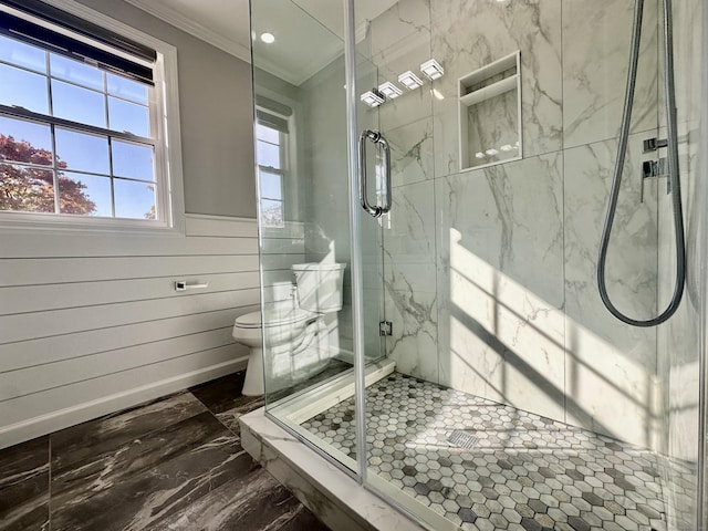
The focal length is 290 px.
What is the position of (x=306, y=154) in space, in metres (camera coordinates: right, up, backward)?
(-0.32, 0.76, -2.01)

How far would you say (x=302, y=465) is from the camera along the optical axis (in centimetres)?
108

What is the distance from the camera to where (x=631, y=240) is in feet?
3.98

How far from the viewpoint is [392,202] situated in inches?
75.7

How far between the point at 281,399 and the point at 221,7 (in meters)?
2.49

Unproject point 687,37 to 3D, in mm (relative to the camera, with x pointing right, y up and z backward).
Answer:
(823, 564, -725)

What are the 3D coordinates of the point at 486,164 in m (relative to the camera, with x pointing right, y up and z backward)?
(0.74, 0.57, -1.64)

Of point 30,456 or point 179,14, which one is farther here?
point 179,14

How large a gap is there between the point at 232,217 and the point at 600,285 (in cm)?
228

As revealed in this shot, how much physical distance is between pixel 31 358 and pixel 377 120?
2.33 m

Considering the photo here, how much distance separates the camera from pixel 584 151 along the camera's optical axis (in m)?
1.31

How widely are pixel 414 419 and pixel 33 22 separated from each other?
113 inches

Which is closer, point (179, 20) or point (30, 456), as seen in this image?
point (30, 456)

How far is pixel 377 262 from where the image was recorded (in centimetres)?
189

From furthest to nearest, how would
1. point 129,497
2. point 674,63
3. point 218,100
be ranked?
point 218,100 → point 129,497 → point 674,63

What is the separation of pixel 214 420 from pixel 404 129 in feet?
6.82

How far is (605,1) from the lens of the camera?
3.98ft

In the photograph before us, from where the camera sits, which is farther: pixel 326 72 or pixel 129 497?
pixel 326 72

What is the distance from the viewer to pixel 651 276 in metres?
1.17

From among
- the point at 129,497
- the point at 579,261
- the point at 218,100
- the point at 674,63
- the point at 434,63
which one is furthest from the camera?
the point at 218,100

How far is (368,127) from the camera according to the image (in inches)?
66.4

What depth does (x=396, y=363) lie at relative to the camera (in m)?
1.99

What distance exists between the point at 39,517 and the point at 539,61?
2.78 metres
